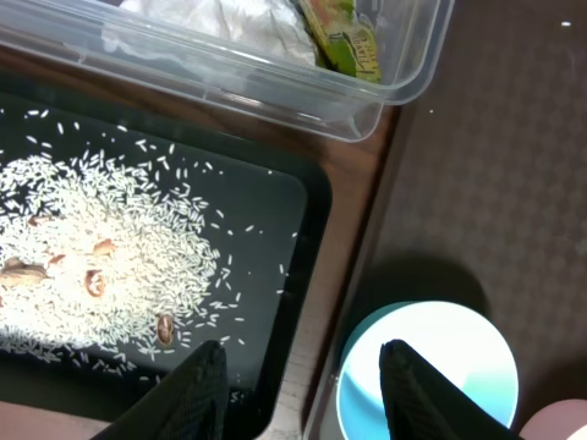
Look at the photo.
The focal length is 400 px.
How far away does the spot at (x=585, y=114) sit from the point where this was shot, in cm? about 30.3 centimeters
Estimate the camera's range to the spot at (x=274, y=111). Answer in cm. about 27.9 centimeters
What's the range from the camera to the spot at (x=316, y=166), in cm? about 26.3 centimeters
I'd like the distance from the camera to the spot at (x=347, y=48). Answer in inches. about 8.7 inches
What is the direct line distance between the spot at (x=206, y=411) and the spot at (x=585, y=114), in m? about 0.352 meters
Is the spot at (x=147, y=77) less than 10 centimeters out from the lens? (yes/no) no
